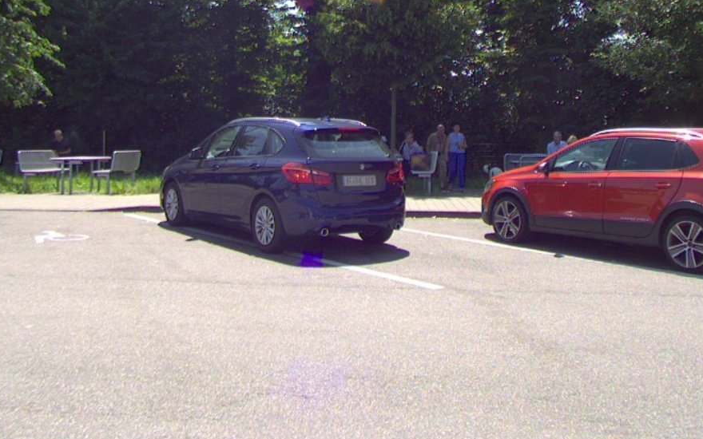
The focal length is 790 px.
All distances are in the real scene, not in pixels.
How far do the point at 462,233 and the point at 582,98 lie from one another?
1484 centimetres

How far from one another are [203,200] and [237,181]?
1.03m

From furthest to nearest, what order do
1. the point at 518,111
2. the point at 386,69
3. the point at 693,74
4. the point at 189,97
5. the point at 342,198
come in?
the point at 189,97 → the point at 518,111 → the point at 693,74 → the point at 386,69 → the point at 342,198

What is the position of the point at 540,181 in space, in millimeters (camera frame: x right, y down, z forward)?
(2365, -470, 10166)

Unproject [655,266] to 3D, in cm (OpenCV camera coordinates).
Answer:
(323, 45, 879)

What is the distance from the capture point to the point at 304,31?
25.0 meters

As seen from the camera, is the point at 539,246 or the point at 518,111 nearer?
the point at 539,246

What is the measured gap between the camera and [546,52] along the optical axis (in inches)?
960

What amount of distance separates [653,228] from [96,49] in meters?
21.9

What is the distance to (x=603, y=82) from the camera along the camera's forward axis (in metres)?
24.0

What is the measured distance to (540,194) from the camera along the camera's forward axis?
10.1 metres

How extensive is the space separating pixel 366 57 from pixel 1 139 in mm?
15970

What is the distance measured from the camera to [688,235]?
339 inches

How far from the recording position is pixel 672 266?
8.72 meters

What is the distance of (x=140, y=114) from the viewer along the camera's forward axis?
27.6 meters

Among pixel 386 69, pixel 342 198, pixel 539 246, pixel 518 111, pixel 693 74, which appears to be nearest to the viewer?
pixel 342 198

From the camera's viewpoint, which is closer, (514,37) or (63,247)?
(63,247)

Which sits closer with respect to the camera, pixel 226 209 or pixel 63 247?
pixel 63 247

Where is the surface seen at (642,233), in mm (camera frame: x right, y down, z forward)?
(3206, 129, 9057)

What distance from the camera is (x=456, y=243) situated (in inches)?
405

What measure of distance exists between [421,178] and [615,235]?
10.1 meters

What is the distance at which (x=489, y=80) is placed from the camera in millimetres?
24600

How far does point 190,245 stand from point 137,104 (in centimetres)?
1797
